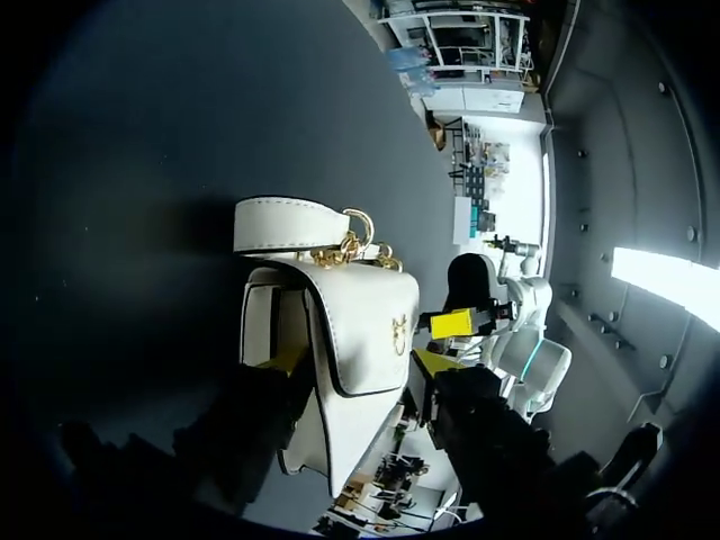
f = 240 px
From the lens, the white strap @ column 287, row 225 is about four inches away.
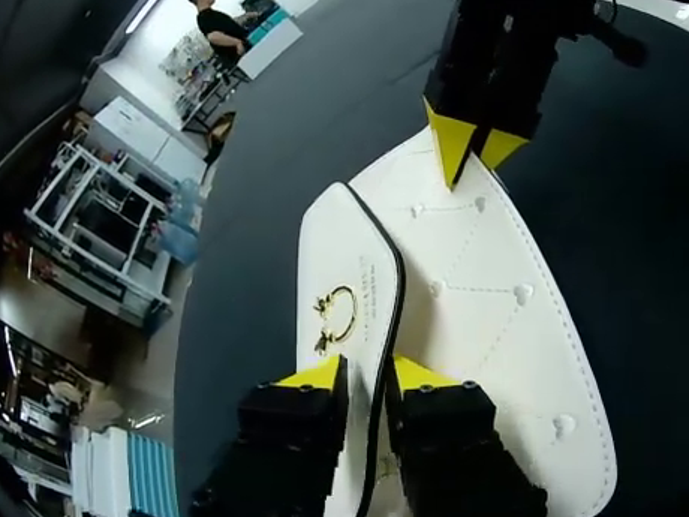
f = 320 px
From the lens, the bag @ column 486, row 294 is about five inches away.
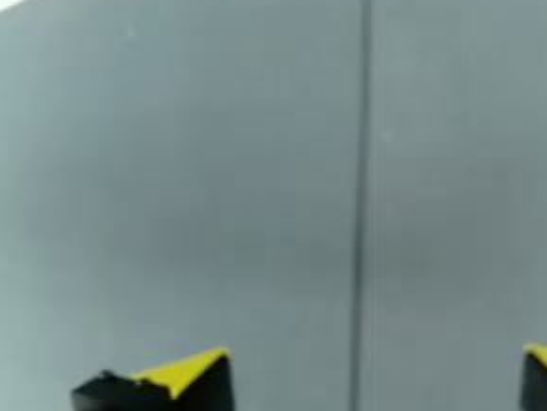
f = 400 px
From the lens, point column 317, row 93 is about thirteen inches away.
